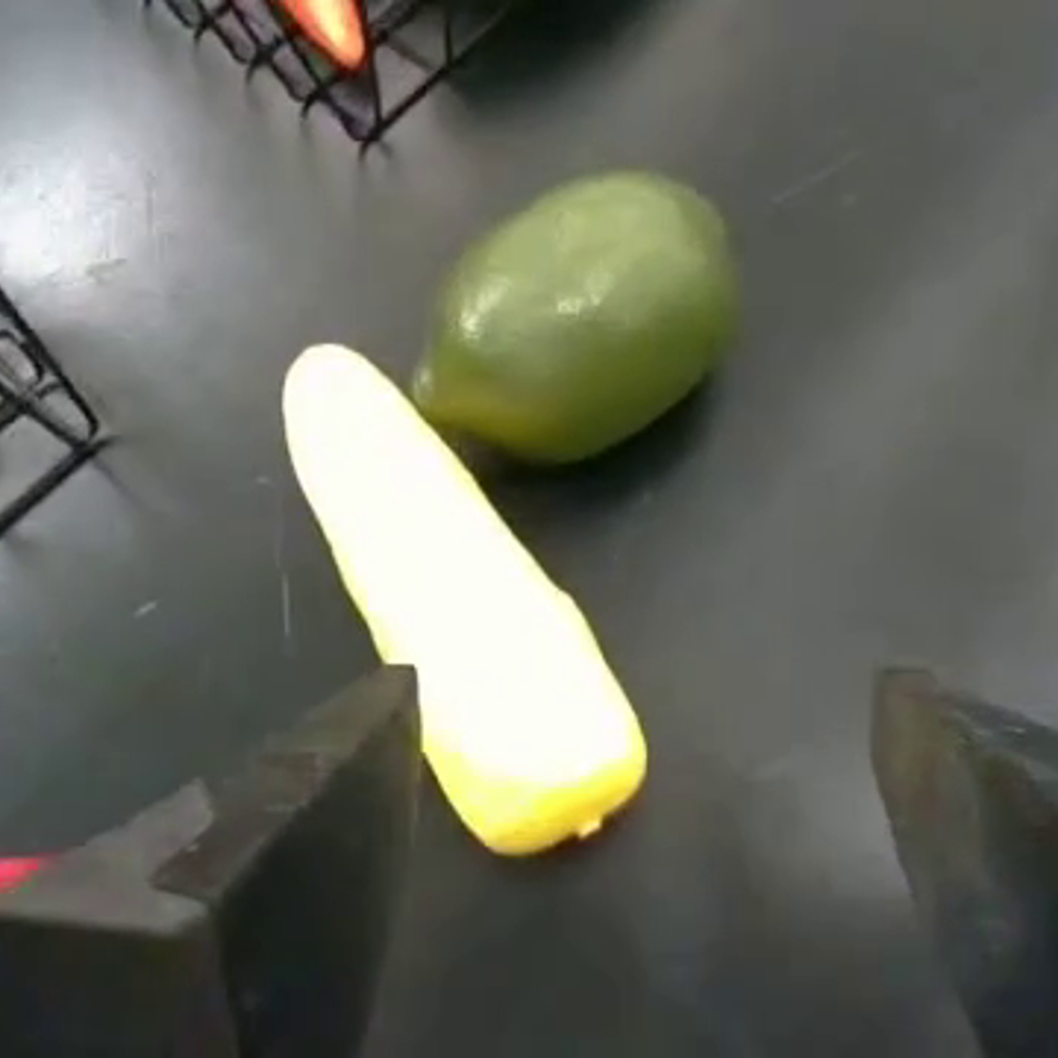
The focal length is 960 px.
Question: If you measured the avocado at x=580, y=312 with a tape, what would you get along its longest side? Tell me briefly.
Answer: Best guess, 7.6cm.

Question: Let me know the depth of the yellow squash at x=462, y=653. Tell me briefly.
Answer: Close to 17.3cm.

Question: Measured side to side, is the avocado at x=580, y=312 larger than 9cm?
Answer: No.

Question: How wide should I open the fingers to get around the yellow squash at x=462, y=653? Tell me briefly.
Answer: Around 3.4cm across.

Question: I'd like to know the distance between the avocado at x=580, y=312 and the yellow squash at x=462, y=653. Tell me briefly.
Answer: Close to 7.1cm.

